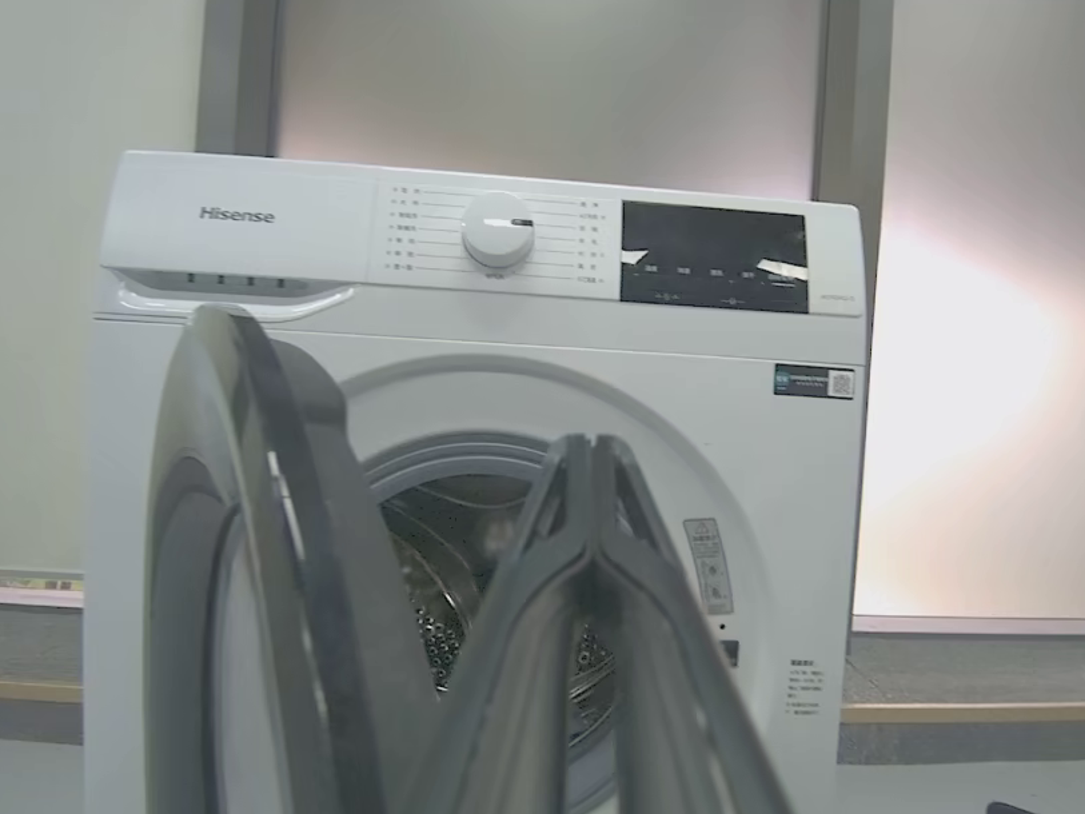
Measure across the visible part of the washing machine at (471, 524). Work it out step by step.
Actual size: about 58.1 cm
Endpoints: (88, 514), (854, 534)
Size in pixels = sqrt((854 - 88)^2 + (534 - 514)^2) = 766 px
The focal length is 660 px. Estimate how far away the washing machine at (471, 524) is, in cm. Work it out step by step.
Depth = focal length * actual size / size in pixels = 660 * 58.1 / 766 = 50.1 cm
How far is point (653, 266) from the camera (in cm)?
51.3
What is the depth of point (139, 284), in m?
0.475
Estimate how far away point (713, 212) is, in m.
0.517
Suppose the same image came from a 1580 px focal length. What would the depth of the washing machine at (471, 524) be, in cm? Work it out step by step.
Depth = focal length * actual size / size in pixels = 1580 * 58.1 / 766 = 119.8 cm
